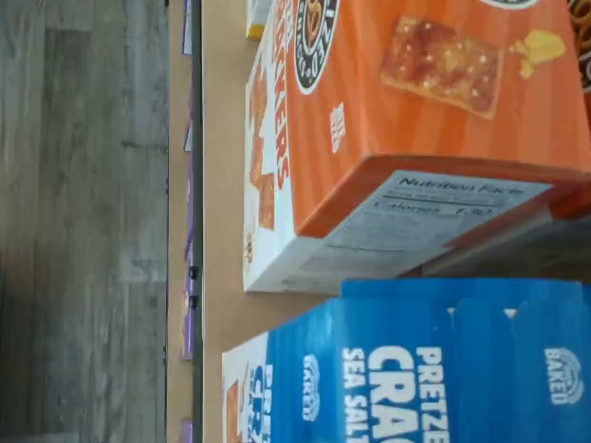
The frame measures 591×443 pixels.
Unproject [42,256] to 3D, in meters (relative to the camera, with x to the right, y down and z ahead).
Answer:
(-0.443, 0.062, 1.014)

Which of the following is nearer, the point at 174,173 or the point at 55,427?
the point at 55,427

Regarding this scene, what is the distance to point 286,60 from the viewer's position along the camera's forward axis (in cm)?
24.2

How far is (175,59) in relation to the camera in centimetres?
112.4

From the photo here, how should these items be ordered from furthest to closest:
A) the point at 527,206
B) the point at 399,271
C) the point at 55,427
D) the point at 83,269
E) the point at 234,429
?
the point at 83,269 > the point at 55,427 > the point at 399,271 > the point at 234,429 > the point at 527,206

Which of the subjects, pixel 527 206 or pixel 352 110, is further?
pixel 527 206

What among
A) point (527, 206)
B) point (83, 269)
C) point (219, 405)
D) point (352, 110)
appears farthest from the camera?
point (83, 269)

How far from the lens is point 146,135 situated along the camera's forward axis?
1126mm

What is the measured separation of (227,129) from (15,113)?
860 millimetres

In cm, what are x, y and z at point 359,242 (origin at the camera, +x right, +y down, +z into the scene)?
(2.5, 0.8, 22.5)

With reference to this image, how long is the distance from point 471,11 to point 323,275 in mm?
154

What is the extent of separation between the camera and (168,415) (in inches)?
36.50

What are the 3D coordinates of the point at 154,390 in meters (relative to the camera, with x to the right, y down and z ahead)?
(-0.245, 0.293, 0.995)

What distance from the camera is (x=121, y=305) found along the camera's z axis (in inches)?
40.25

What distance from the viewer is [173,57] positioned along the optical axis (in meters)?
1.125

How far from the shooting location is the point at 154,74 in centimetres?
116.7

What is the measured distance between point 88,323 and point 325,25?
92.5 cm

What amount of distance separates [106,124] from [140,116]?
6.6 centimetres

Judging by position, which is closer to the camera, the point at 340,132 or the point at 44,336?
the point at 340,132

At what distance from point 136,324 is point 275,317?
0.741 metres

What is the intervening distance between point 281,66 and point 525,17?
0.365 ft

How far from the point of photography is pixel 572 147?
160 millimetres

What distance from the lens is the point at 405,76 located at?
155 millimetres
